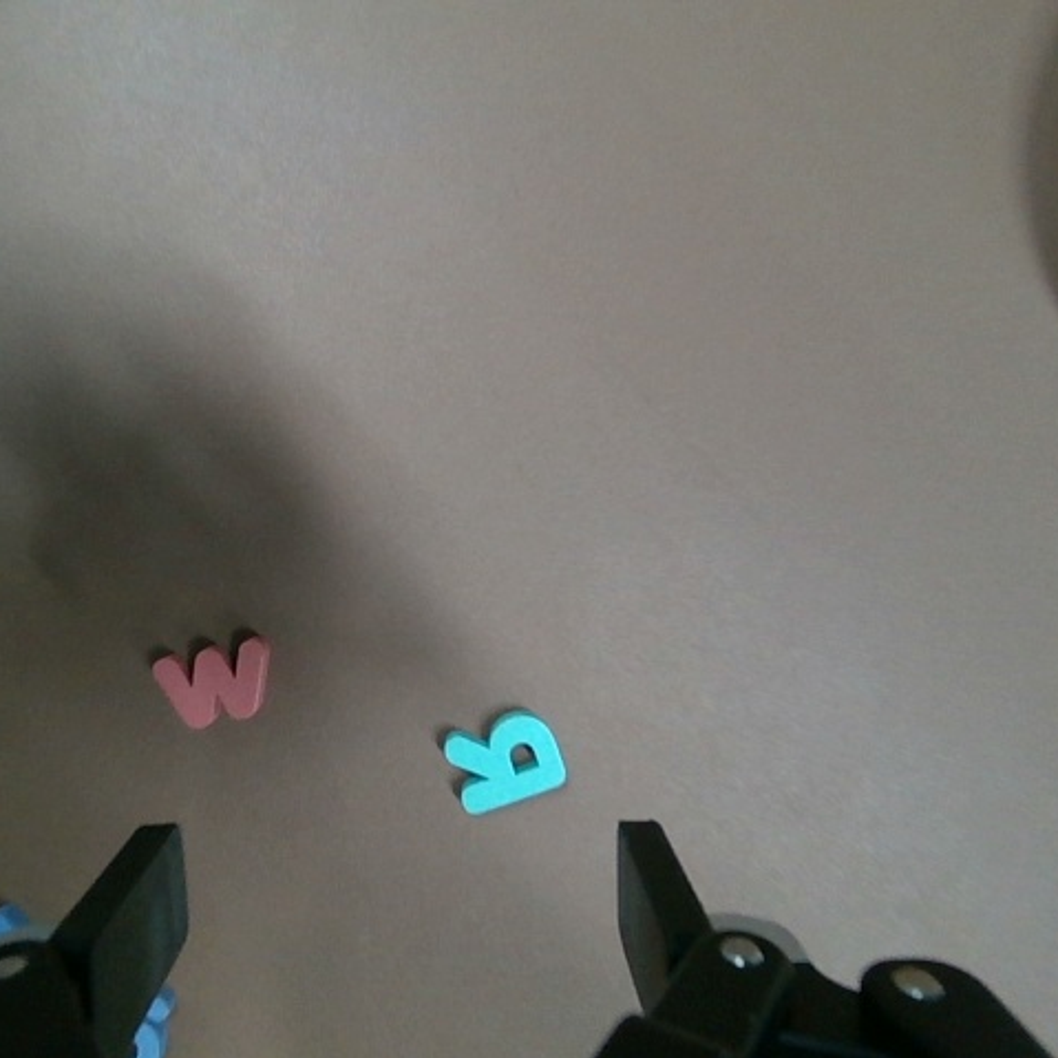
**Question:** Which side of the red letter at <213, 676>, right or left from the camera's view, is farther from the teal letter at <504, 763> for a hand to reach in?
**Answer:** Left.

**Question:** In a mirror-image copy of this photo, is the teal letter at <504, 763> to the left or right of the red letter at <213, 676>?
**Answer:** Left.

